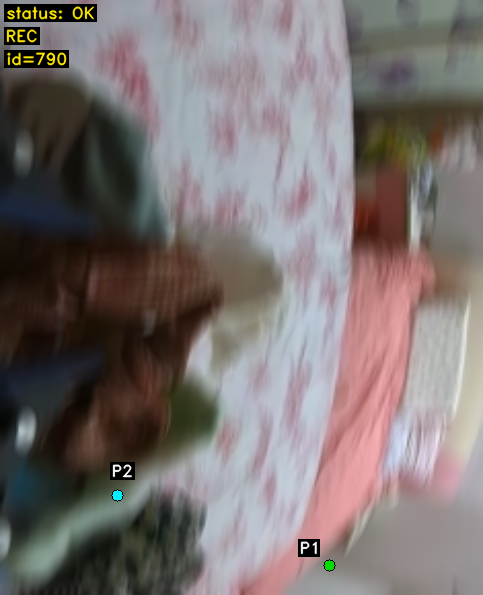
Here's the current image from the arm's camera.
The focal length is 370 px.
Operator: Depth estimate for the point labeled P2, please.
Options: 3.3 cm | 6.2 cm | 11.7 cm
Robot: 11.7 cm
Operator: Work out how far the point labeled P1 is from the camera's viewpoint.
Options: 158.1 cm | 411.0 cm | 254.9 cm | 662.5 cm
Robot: 254.9 cm
